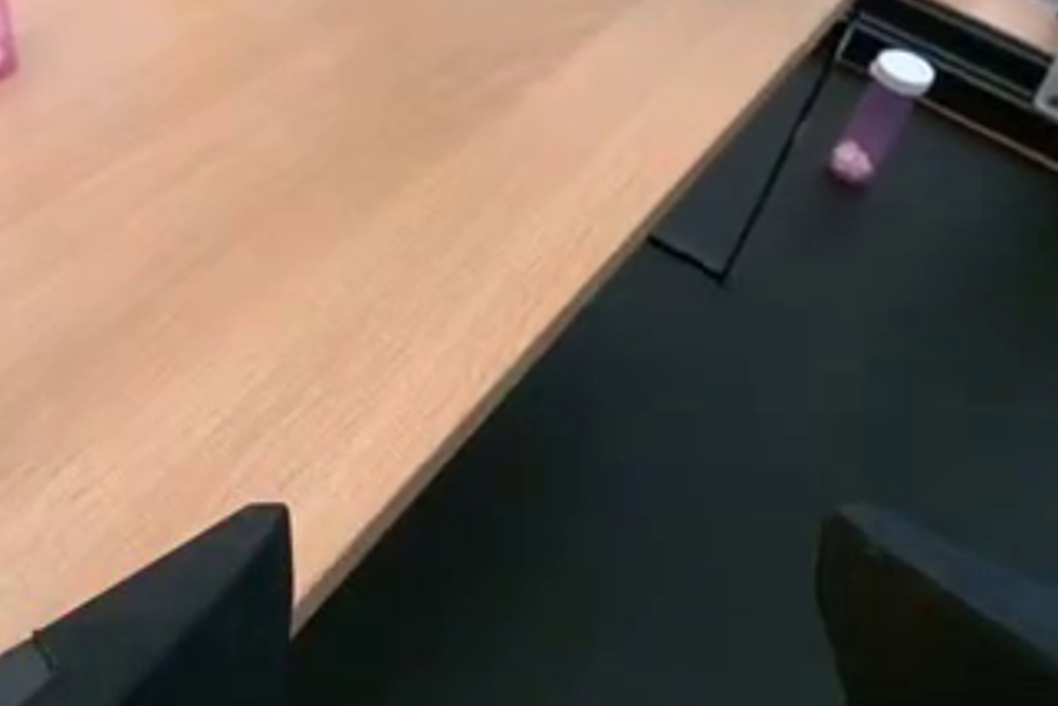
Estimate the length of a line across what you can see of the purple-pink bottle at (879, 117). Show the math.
Actual size ≈ 6.5 cm
Edges: (848, 181), (911, 54)
Apparent size = √((911 − 848)² + (181 − 54)²) = 142 px
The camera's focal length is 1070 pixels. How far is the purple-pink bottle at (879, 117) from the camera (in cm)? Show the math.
Depth = focal length × actual size / apparent size = 1070 × 6.5 / 142 = 49.0 cm
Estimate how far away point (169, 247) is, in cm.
22.9
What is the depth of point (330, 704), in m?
0.323
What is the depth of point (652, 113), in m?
0.289
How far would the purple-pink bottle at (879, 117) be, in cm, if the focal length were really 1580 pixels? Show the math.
Depth = focal length × actual size / apparent size = 1580 × 6.5 / 142 = 72.3 cm
